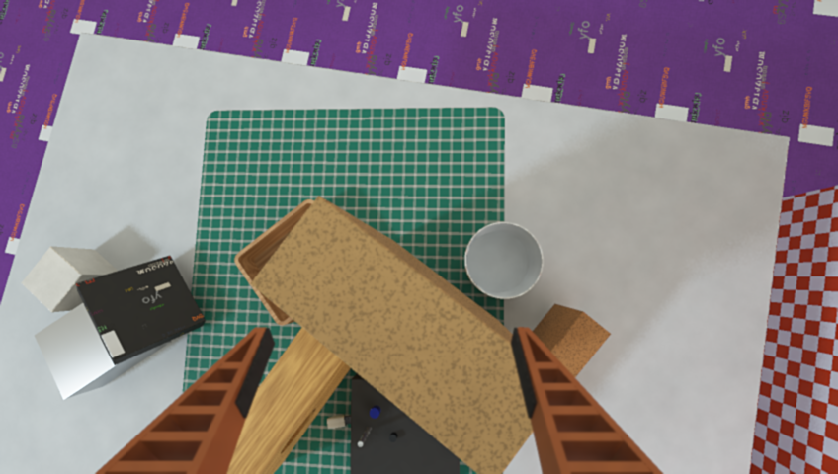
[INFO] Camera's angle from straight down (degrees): 8°
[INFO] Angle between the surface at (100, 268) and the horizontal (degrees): 90°
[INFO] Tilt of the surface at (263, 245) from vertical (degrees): 2°
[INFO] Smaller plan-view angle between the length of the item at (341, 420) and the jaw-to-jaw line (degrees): 10°
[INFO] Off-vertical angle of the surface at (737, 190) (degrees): 90°
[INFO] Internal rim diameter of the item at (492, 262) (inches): 3 inches
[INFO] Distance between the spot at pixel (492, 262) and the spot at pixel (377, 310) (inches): 10 inches
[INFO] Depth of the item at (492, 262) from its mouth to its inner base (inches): 2 inches
